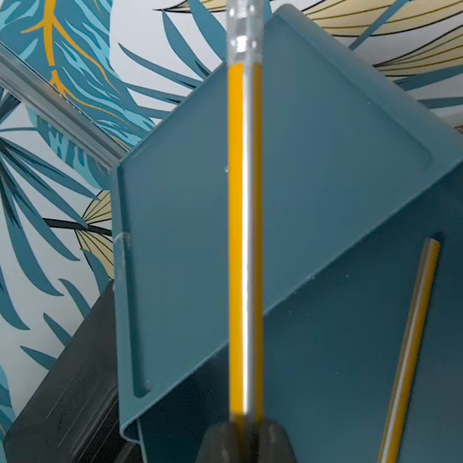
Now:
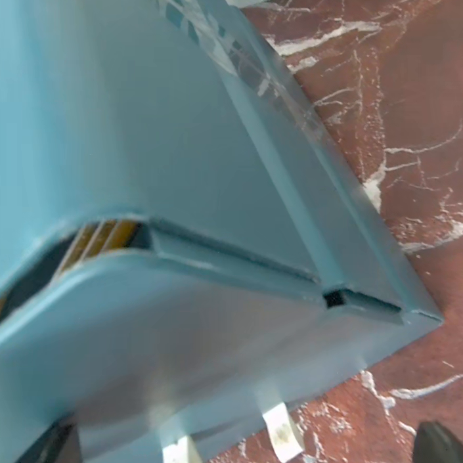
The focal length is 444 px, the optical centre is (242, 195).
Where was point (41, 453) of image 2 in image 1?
on the gripper
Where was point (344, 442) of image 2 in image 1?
out of view
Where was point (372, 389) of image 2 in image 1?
out of view
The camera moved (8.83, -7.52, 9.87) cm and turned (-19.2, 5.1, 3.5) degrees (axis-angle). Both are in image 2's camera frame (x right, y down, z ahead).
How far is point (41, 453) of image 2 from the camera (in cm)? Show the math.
Match in image 1: it moves with the camera, so can't triangulate
Estimated depth: about 8.3 cm
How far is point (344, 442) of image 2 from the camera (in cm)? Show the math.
Match in image 1: out of view, so can't triangulate
Estimated depth: about 24.5 cm
